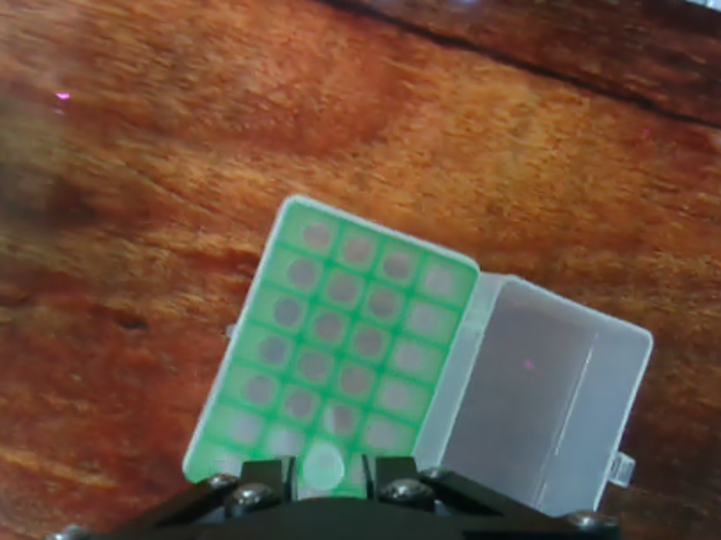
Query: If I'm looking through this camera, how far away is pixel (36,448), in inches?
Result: 17.9 in or so.
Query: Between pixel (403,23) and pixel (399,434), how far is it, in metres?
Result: I get 0.247 m.
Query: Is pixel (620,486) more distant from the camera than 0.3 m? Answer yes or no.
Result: yes
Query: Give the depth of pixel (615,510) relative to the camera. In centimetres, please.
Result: Approximately 46.7 cm.
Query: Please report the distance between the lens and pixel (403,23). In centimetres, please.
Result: Approximately 45.7 cm.
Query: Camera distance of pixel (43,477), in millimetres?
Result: About 454 mm.
